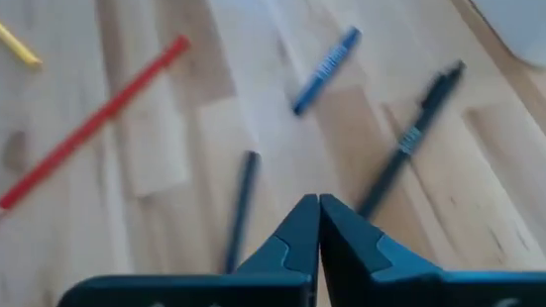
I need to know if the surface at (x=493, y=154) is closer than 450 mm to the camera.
yes
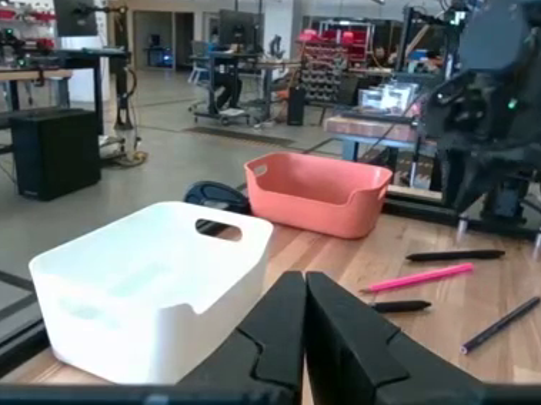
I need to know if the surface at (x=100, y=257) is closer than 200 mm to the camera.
no
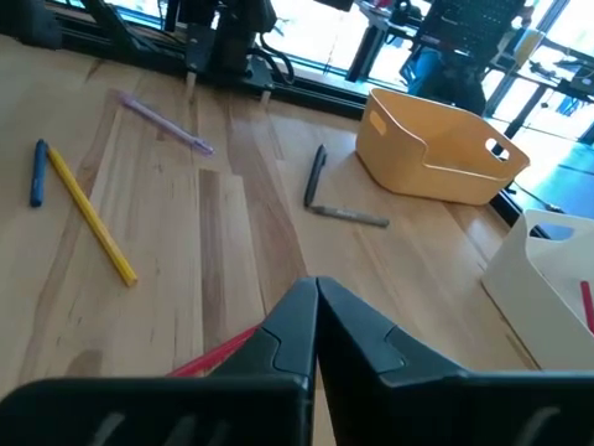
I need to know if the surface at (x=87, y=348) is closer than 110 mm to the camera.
no
